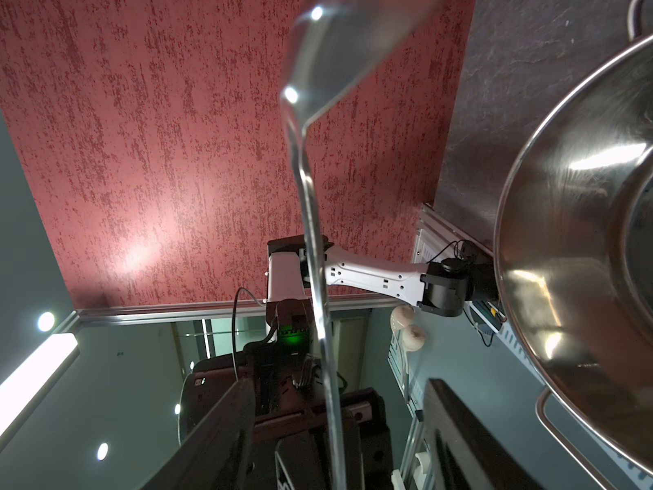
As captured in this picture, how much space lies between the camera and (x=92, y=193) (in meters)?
0.639

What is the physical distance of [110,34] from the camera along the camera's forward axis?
1.742ft

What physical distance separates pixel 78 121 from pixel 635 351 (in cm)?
93.8

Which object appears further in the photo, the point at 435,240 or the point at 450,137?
the point at 435,240

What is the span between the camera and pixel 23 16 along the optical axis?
50.2 cm

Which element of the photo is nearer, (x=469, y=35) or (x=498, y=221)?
(x=498, y=221)

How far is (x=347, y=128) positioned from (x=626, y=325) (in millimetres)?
574

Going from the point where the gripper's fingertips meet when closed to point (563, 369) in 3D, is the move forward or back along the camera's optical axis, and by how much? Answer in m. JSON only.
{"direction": "forward", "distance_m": 0.148}

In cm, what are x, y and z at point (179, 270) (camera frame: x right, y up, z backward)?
(-38.9, -6.2, -74.3)

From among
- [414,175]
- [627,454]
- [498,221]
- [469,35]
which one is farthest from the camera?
[414,175]

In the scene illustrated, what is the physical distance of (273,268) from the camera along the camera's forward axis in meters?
0.461

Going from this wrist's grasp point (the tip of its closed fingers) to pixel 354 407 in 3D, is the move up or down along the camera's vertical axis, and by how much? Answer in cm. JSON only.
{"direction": "down", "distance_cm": 5.3}

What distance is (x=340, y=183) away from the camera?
709 millimetres

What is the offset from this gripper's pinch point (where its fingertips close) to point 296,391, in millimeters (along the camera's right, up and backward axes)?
(-26, -51, -108)

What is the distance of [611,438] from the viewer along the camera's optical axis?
0.615 ft

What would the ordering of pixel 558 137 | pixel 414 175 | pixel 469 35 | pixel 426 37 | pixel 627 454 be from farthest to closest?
1. pixel 414 175
2. pixel 426 37
3. pixel 469 35
4. pixel 558 137
5. pixel 627 454

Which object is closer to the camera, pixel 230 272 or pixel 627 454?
pixel 627 454

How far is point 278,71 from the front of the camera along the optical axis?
59.4cm

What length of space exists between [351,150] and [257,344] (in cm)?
52.2

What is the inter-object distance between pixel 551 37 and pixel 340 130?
1.313ft

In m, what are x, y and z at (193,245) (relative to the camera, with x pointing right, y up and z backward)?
(-0.343, -0.001, -0.722)

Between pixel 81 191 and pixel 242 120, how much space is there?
0.393 meters

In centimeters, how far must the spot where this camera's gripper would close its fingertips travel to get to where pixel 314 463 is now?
7.5

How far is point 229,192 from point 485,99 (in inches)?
23.19

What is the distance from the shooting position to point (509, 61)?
0.461 metres

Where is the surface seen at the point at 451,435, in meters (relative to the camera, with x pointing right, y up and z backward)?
(0.034, -0.048, -0.074)

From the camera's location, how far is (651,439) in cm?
18.3
